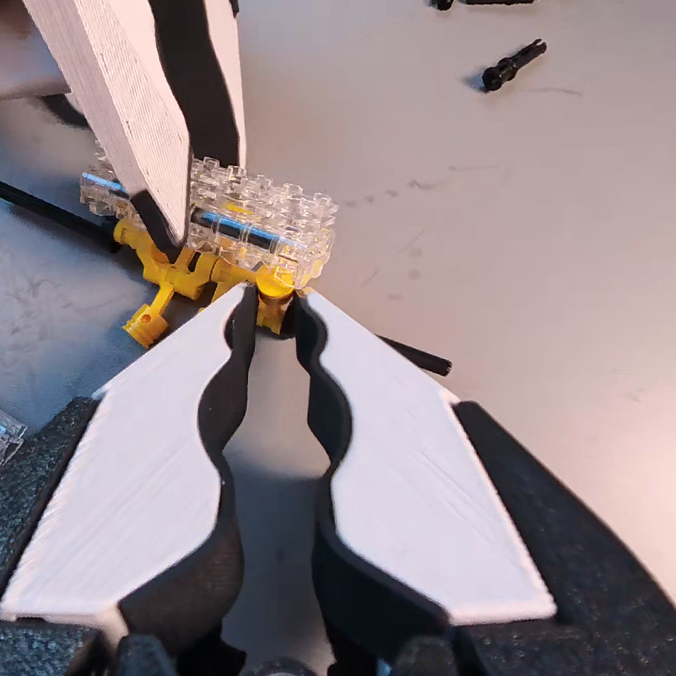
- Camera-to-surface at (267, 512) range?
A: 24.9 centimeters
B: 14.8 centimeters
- B
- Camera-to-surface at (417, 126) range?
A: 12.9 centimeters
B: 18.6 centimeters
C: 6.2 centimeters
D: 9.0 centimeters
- B
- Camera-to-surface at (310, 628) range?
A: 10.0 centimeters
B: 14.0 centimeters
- B
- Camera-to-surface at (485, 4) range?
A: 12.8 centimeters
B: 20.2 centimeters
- B
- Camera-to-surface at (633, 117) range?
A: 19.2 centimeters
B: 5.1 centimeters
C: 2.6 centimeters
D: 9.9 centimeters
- A
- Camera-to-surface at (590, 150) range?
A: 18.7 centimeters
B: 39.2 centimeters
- A
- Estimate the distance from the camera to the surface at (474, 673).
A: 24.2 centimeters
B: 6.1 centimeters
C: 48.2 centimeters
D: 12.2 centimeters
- B
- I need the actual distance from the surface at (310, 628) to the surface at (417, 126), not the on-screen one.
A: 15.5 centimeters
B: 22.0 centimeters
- A
